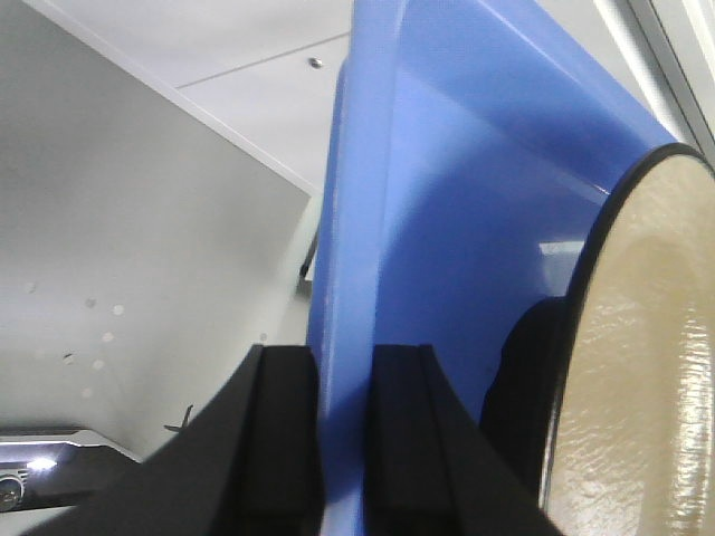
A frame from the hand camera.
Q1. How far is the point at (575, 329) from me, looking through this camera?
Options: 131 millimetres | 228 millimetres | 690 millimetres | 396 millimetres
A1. 131 millimetres

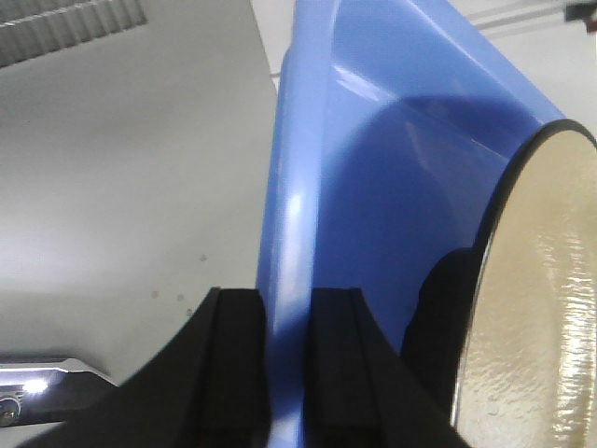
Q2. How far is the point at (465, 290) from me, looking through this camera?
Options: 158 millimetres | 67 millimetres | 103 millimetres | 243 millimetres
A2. 158 millimetres

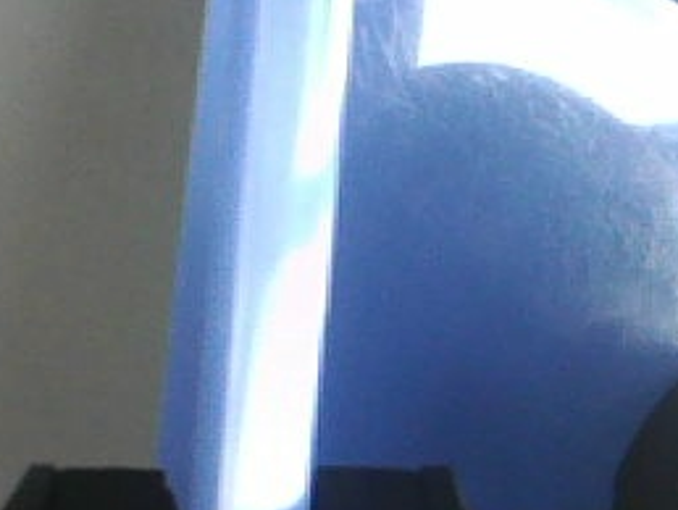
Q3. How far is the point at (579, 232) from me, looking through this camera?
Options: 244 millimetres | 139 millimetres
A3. 244 millimetres

